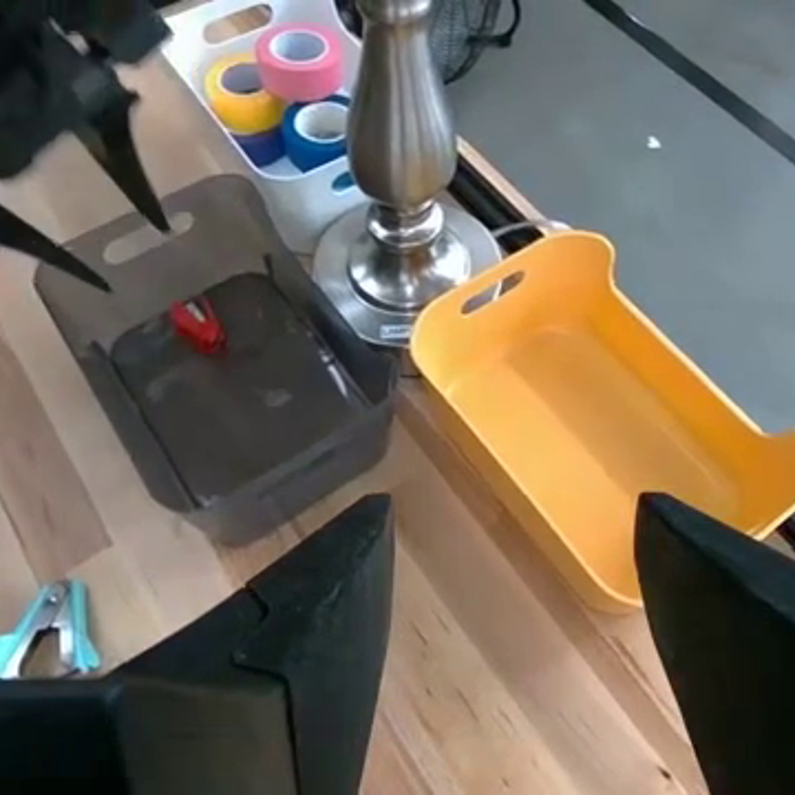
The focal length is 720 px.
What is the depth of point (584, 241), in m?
0.427
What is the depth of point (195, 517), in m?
0.349
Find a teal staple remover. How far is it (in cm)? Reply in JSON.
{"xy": [54, 615], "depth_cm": 37.6}
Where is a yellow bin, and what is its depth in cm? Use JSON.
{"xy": [588, 418], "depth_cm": 45.3}
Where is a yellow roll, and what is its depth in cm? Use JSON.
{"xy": [250, 111], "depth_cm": 52.0}
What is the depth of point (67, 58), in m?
0.296
